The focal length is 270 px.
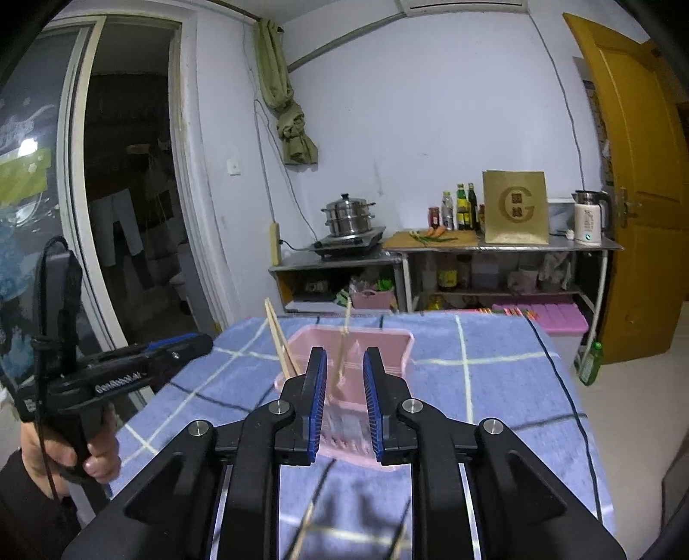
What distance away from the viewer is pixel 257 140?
1307 millimetres

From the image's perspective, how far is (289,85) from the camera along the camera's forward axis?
1.31 m

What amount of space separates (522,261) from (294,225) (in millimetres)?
1401

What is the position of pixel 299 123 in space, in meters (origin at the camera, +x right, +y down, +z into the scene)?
(-0.274, -1.059, 1.448)

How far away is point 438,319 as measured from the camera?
544mm

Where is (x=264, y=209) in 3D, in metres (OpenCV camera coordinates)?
(-0.440, -0.446, 1.398)

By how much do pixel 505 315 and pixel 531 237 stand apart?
657 millimetres

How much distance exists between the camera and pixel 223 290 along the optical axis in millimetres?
1238

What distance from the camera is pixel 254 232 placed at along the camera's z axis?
1341 millimetres

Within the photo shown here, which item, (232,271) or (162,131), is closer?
(232,271)

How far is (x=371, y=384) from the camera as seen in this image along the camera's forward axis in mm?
95

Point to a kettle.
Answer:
[588,217]

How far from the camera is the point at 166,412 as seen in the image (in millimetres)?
390

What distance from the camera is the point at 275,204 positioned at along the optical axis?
1478 millimetres

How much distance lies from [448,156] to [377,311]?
967mm

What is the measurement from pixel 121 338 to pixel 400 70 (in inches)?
78.61

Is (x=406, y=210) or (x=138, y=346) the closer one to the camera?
(x=138, y=346)

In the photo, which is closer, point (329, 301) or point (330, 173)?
point (329, 301)
